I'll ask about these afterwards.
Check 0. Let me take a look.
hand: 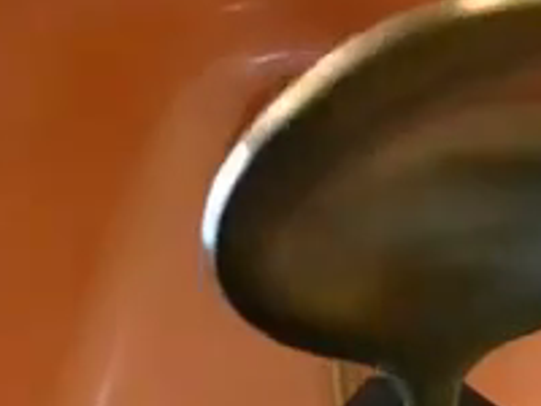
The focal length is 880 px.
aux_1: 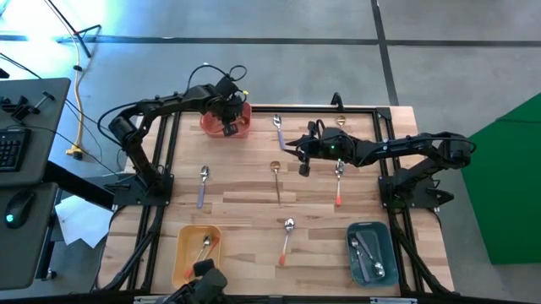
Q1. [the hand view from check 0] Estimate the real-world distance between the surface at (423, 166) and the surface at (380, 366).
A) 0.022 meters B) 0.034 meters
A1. A) 0.022 meters

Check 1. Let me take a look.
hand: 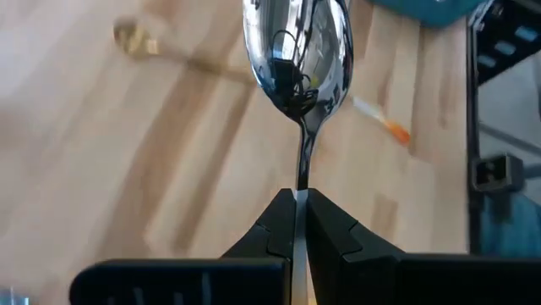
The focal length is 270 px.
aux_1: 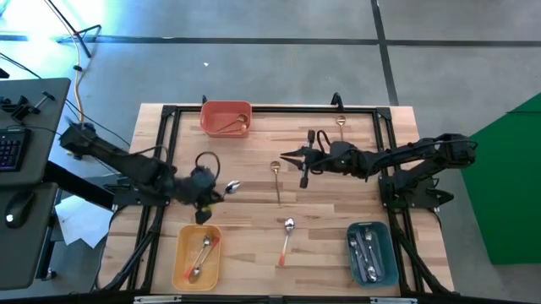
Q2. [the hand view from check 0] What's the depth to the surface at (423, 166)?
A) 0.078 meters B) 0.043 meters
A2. A) 0.078 meters

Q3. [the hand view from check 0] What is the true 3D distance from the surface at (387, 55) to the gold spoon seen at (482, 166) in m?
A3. 0.014 meters.

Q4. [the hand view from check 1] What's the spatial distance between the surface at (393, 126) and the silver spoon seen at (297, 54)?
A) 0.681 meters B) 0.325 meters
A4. B) 0.325 meters

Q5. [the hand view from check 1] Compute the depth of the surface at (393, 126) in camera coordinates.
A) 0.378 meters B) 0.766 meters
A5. A) 0.378 meters

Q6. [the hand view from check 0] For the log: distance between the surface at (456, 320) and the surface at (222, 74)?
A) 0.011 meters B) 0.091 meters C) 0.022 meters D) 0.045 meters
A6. B) 0.091 meters

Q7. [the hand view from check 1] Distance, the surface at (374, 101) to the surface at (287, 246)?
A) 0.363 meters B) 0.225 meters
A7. A) 0.363 meters

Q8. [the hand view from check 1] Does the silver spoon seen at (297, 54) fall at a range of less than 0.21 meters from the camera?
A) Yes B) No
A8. A) Yes

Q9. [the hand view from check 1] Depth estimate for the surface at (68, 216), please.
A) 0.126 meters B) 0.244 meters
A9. B) 0.244 meters

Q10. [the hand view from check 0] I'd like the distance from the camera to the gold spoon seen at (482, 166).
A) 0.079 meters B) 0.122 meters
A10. A) 0.079 meters

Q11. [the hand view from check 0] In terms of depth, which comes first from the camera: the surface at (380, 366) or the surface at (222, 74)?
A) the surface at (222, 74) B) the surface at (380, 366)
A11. B) the surface at (380, 366)

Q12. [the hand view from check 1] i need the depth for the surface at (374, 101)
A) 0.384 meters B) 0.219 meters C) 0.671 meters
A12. A) 0.384 meters

